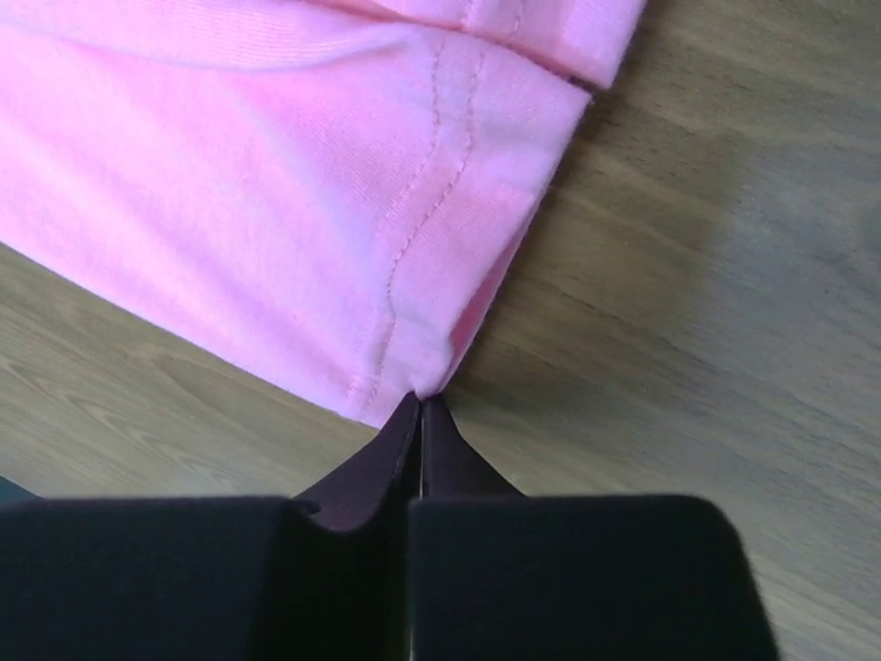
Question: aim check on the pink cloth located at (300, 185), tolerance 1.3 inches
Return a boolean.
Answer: false

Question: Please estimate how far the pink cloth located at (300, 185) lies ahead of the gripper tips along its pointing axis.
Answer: 16 millimeters

